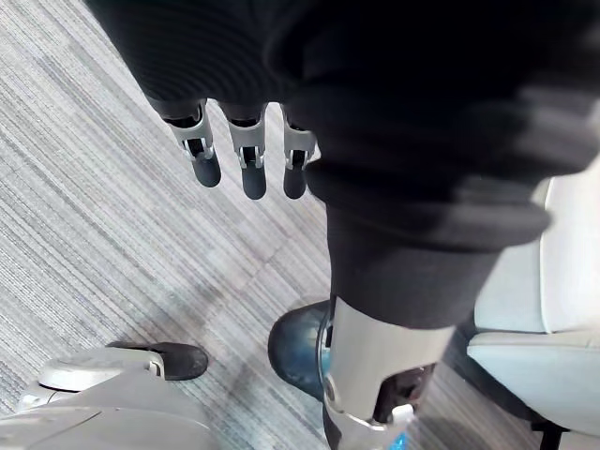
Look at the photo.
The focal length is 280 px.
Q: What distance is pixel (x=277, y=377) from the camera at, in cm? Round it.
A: around 58 centimetres
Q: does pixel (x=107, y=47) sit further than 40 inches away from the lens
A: no
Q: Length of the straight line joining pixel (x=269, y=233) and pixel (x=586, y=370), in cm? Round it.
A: around 65 centimetres
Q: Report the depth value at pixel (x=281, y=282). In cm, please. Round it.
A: around 63 centimetres
